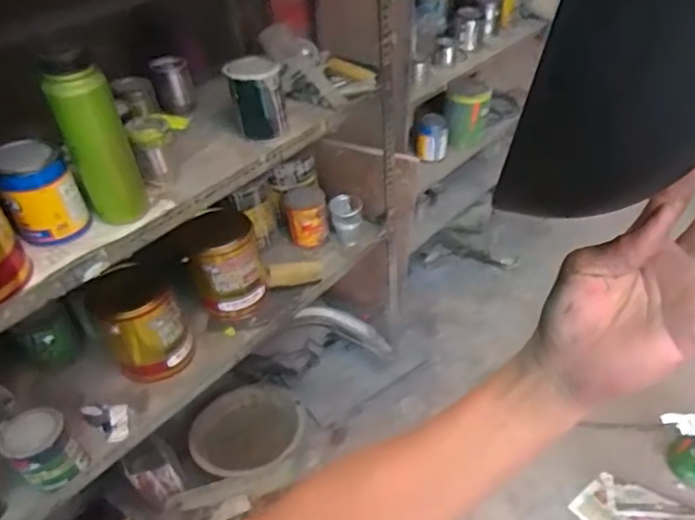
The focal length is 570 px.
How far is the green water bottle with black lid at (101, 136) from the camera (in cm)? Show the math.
Edge pixels: (61, 51), (129, 223)
Real size ≈ 29.0 cm
Size in pixels = sqrt((129 - 61)^2 + (223 - 51)^2) = 185 px
Depth = focal length * real size / size in pixels = 570 * 29.0 / 185 = 89.4 cm
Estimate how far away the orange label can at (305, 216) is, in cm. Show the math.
Edge pixels: (306, 185), (305, 248)
Real size ≈ 17.0 cm
Size in pixels = sqrt((306 - 305)^2 + (248 - 185)^2) = 63 px
Depth = focal length * real size / size in pixels = 570 * 17.0 / 63 = 153.8 cm
